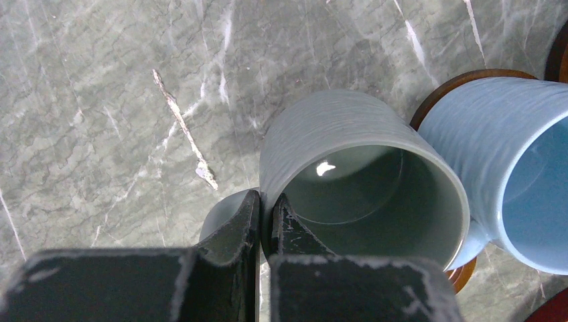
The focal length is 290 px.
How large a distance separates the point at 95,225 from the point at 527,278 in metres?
0.397

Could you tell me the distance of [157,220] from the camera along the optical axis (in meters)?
0.259

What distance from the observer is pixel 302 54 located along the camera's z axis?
0.210 m

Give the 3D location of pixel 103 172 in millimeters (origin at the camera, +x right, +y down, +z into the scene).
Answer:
(-154, 8, 247)

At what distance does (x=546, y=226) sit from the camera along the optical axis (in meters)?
0.178

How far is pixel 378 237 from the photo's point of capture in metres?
0.167

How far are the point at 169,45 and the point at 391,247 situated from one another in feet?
0.666

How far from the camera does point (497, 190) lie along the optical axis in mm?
133

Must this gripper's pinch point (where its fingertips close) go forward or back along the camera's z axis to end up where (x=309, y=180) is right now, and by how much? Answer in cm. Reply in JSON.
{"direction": "forward", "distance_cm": 3.9}

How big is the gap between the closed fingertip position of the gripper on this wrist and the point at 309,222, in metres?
0.045

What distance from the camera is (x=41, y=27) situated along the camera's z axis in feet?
0.697

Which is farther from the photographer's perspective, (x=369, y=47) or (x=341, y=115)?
(x=369, y=47)

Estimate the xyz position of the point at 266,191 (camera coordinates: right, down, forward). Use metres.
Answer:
(-0.007, 0.012, 0.123)

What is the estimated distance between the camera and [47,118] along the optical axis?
234mm

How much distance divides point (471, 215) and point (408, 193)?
0.033 meters

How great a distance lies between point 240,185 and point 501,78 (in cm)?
20.0

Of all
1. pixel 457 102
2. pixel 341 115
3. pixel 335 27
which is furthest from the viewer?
pixel 335 27

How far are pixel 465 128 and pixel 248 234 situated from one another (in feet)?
0.461

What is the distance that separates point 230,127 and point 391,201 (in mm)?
131

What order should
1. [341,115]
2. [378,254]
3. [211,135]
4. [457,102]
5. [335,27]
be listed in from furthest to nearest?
1. [211,135]
2. [335,27]
3. [457,102]
4. [378,254]
5. [341,115]

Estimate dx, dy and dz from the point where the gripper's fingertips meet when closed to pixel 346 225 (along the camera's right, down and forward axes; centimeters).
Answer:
(4.6, 2.2, 3.2)

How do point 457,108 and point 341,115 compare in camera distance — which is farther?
point 457,108

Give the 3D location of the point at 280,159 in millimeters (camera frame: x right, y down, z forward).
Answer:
(-1, -1, 126)

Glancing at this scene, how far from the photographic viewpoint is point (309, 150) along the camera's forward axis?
0.378 ft

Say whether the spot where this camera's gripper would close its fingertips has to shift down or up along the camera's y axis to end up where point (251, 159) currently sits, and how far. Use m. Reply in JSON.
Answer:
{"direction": "up", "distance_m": 0.020}

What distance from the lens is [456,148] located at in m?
0.164

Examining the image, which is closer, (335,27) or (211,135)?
(335,27)
